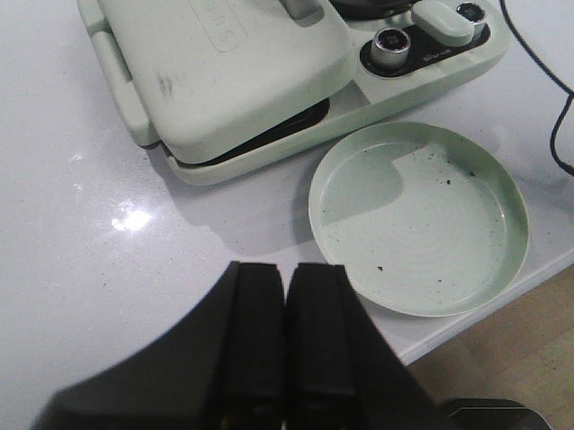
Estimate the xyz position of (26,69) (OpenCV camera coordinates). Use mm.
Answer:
(-283, -138, 483)

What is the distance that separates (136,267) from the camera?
377 millimetres

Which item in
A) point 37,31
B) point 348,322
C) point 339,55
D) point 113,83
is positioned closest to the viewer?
point 348,322

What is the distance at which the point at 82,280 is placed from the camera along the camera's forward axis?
1.215 ft

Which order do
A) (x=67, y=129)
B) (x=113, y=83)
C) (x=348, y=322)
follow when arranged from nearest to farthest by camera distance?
(x=348, y=322)
(x=113, y=83)
(x=67, y=129)

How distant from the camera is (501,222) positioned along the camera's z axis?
39.1 centimetres

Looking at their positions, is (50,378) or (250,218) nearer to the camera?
(50,378)

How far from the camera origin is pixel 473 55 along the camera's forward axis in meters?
0.412

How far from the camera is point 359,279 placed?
367mm

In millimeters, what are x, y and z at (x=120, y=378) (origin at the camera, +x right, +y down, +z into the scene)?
(-25, 27, 66)

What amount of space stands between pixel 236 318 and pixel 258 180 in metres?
0.333

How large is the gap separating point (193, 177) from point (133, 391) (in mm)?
304

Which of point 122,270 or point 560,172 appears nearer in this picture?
point 122,270

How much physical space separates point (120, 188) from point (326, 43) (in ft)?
0.753

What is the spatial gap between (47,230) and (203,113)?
7.43 inches

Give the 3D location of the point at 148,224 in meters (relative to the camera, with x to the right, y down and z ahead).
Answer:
(-0.125, 0.025, 0.397)

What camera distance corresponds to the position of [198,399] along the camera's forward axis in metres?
0.062

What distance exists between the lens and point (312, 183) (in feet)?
1.282

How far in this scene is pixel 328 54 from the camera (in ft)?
1.064

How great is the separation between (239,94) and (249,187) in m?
0.114

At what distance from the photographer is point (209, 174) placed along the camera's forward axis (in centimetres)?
35.9

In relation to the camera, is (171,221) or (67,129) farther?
(67,129)

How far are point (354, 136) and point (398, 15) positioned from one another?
130mm
